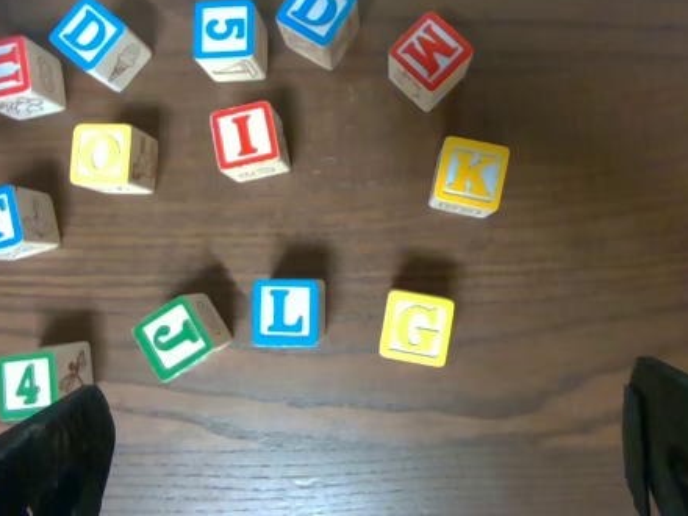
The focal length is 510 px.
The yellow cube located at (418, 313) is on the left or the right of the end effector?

Right

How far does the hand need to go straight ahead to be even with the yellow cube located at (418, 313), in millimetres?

122 millimetres

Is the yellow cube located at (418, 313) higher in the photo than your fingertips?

Yes

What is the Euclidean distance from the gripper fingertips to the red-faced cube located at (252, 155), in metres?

0.169 metres

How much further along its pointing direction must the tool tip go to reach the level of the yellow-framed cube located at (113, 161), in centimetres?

16.5 centimetres

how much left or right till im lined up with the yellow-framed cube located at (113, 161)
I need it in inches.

4.6 inches to the left

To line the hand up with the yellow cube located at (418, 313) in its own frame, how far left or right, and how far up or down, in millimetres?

29 millimetres to the right, 57 millimetres down

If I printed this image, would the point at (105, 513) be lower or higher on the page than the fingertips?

Lower

